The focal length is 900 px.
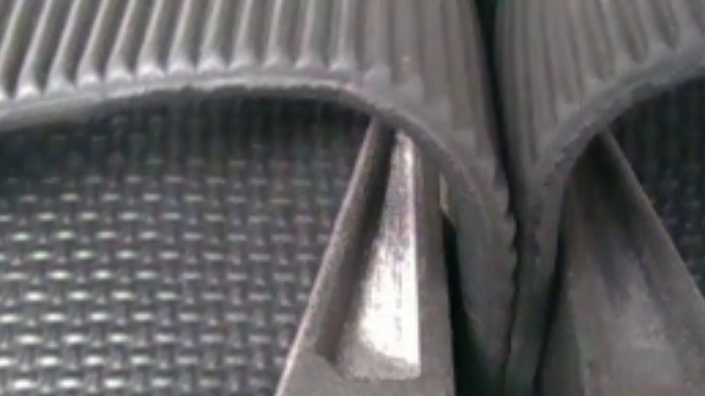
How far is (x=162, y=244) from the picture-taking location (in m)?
0.111

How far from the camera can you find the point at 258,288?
10.7cm

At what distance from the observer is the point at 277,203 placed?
10.9 cm

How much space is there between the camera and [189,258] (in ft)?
0.362

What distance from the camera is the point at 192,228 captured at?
0.112m
